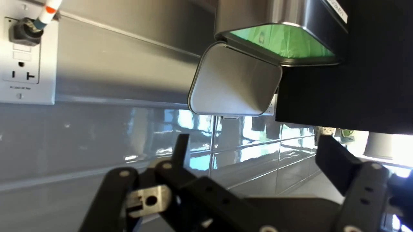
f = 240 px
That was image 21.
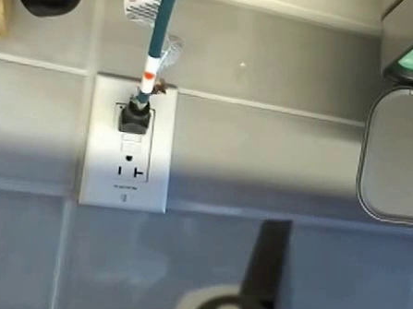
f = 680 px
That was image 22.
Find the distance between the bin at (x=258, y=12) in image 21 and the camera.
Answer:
26.9 cm.
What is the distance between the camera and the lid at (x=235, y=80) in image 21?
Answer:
39.7 cm.
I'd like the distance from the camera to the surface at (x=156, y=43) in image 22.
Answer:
48.9 cm.
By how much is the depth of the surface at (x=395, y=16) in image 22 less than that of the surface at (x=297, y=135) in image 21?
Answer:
50.9 cm.
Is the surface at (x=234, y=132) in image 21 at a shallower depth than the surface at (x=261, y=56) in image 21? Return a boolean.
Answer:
False
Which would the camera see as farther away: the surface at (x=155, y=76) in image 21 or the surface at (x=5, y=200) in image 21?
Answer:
The surface at (x=155, y=76) in image 21.
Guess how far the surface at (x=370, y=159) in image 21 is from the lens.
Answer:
41.7 cm.
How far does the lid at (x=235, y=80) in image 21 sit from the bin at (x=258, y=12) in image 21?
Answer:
14.0 cm.
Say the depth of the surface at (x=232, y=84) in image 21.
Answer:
39.6 cm.
